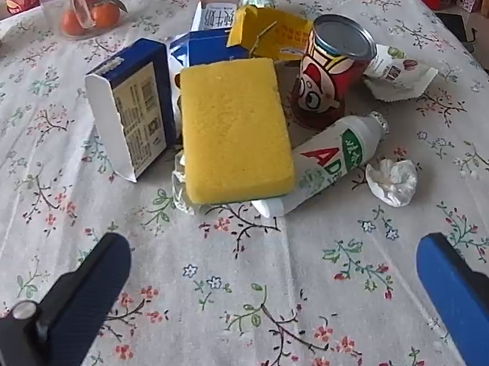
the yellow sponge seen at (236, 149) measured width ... 58 mm
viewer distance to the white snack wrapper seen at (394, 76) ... 309 mm
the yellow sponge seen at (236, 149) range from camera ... 183 mm
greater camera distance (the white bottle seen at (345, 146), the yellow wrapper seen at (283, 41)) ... the yellow wrapper
